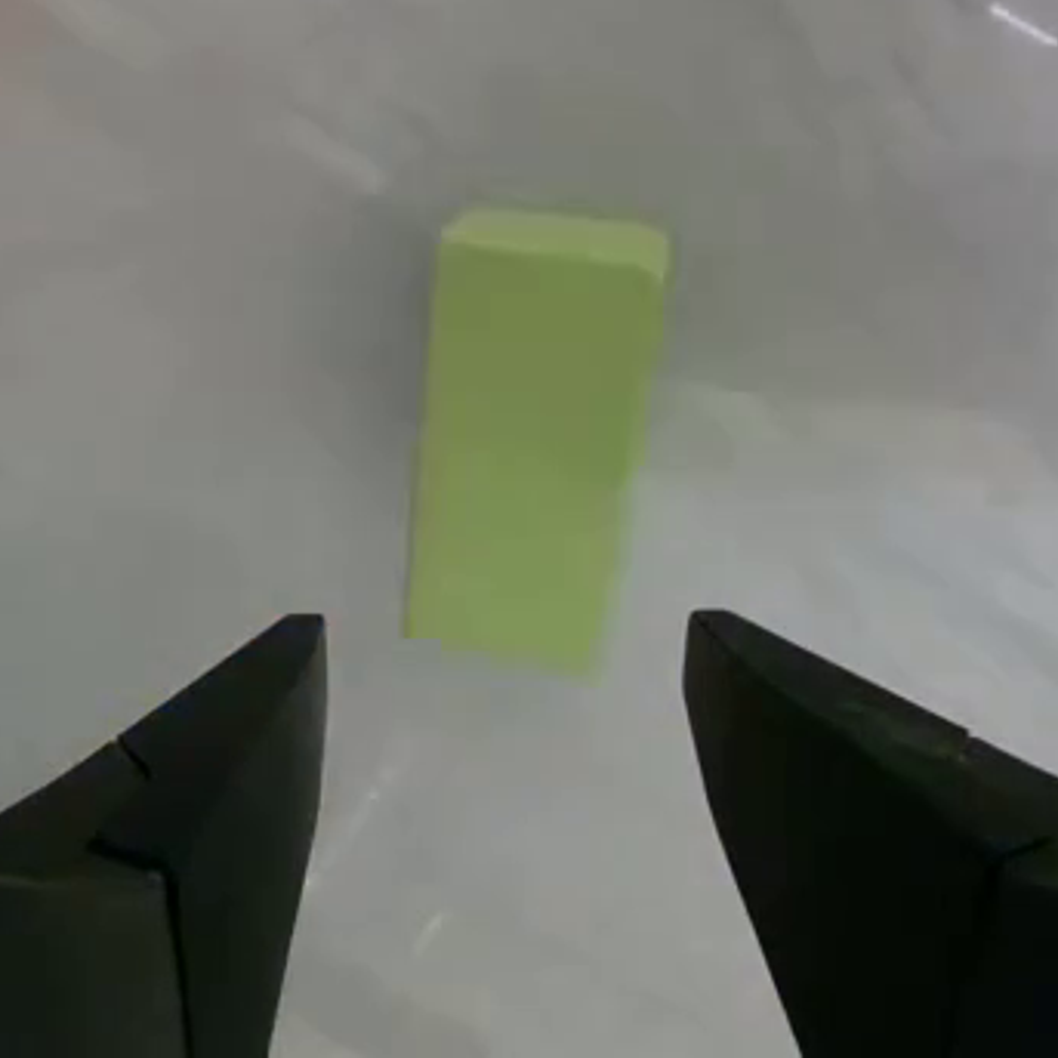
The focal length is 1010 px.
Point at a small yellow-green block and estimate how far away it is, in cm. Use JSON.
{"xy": [532, 436], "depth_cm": 13.7}
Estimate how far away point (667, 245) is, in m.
0.146
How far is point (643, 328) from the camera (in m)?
0.132
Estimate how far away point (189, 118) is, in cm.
16.1
